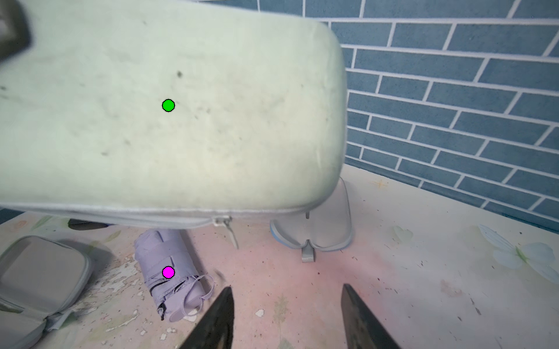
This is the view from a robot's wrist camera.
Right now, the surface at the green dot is nine centimetres from the gripper tips.
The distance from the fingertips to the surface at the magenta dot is twenty-eight centimetres.
